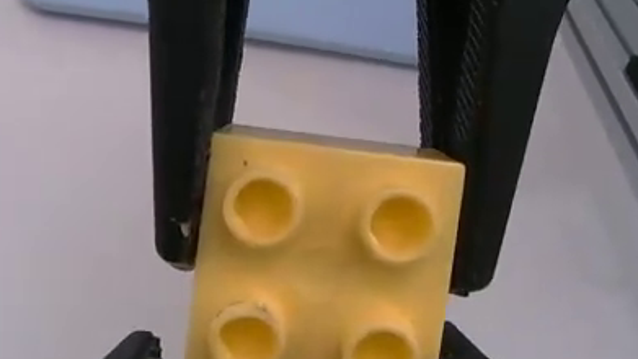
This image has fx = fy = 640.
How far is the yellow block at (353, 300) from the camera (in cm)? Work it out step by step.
Real size ≈ 3.1 cm
Opposite edges: (194, 280), (445, 312)
Size in pixels = √((445 − 194)² + (312 − 280)²) = 253 px
Depth = focal length × real size ÷ size in pixels = 640 × 3.1 ÷ 253 = 7.8 cm
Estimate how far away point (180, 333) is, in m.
0.31
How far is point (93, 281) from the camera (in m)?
0.33
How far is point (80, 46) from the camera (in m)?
0.47
